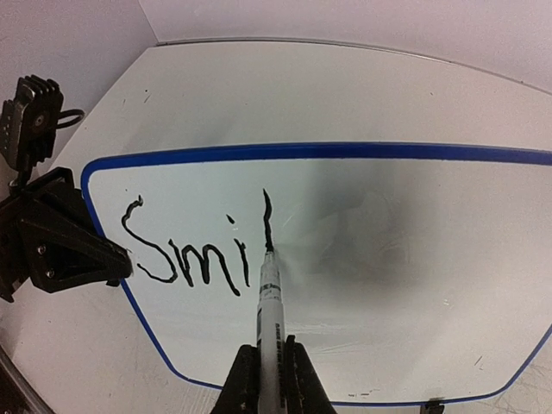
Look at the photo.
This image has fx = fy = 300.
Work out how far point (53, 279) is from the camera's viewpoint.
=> around 0.163 meters
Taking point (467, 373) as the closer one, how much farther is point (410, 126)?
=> around 0.197 meters
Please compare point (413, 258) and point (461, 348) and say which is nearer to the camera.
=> point (413, 258)
